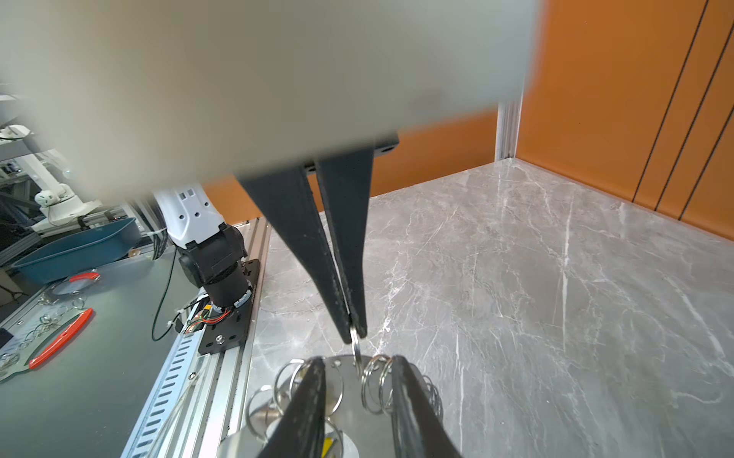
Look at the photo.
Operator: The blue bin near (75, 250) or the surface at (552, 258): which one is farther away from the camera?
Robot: That's the blue bin near (75, 250).
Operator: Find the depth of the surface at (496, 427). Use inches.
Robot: Maybe 9.8 in.
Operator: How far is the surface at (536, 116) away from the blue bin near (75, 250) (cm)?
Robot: Approximately 122.4 cm.
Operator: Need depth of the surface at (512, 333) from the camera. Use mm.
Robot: I'd say 323 mm.
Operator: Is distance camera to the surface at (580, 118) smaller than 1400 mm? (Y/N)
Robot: Y
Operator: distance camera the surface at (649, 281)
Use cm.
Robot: The surface at (649, 281) sits about 34.6 cm away.
